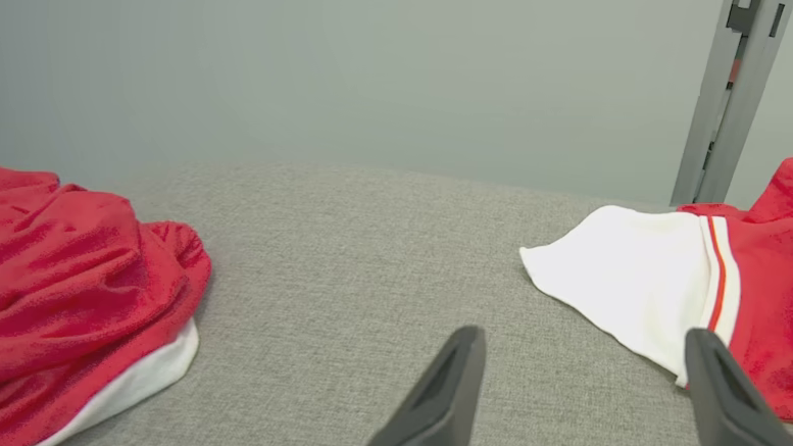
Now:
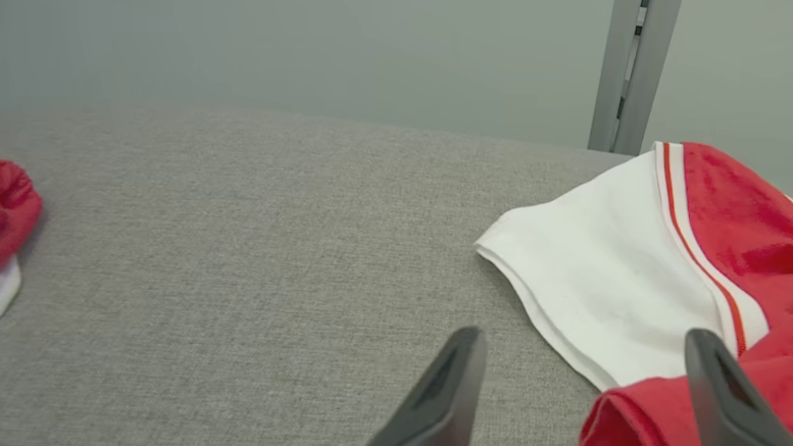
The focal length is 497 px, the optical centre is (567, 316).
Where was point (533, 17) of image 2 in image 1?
[628, 75]
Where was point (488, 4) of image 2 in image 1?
[586, 63]
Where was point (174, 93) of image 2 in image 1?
[291, 142]
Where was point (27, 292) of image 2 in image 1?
[204, 352]
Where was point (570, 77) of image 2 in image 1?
[660, 130]
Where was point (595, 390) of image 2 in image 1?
out of view
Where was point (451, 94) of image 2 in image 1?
[544, 146]
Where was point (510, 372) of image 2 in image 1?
out of view
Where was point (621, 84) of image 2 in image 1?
[710, 137]
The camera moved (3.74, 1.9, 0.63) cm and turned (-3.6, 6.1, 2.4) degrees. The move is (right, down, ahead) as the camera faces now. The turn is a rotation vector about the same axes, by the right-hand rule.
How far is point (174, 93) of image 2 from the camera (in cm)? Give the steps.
Match in image 1: (291, 142)
Lens distortion: too large to triangulate
Depth ≈ 57.0 cm
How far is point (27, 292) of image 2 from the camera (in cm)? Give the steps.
Match in image 1: (204, 352)
Lens distortion: too large to triangulate
Depth ≈ 18.3 cm
